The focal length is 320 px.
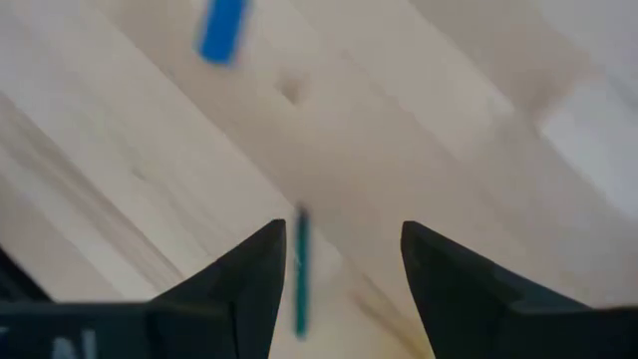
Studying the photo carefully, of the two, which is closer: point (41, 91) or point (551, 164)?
point (551, 164)

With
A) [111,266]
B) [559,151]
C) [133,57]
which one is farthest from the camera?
[111,266]

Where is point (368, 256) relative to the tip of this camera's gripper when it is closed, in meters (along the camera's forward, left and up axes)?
(0.106, -0.022, -0.034)

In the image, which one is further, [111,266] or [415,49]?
[111,266]

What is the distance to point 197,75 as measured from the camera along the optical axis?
217 millimetres

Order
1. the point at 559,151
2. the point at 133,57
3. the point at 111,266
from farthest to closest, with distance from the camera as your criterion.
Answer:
the point at 111,266
the point at 133,57
the point at 559,151

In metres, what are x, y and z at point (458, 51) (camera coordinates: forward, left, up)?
(0.194, -0.084, 0.076)

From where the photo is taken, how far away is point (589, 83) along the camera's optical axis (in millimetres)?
187

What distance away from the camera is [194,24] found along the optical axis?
0.213 metres

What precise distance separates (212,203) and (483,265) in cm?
18.8

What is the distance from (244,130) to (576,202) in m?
0.212

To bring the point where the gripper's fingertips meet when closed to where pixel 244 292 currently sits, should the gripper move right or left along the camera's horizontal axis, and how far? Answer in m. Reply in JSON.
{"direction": "left", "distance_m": 0.025}

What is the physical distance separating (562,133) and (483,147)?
4.5 centimetres

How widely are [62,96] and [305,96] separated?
0.178 meters

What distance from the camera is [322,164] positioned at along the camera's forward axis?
212mm

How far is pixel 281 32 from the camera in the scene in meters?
0.207

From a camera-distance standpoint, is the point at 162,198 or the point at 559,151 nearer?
the point at 559,151

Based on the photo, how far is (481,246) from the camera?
0.671ft

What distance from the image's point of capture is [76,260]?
0.245 metres

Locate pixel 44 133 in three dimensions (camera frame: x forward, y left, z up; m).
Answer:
(0.236, 0.202, 0.033)

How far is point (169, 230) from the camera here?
23.1 cm

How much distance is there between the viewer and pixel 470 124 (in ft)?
0.649

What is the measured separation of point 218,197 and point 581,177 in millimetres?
230

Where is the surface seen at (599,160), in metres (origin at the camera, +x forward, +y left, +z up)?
(0.191, -0.167, 0.010)

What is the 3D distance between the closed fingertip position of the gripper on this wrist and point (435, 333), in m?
0.039

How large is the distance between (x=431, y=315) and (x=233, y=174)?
0.166m

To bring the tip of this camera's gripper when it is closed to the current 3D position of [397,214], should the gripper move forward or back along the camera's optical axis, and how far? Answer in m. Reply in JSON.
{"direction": "forward", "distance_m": 0.100}
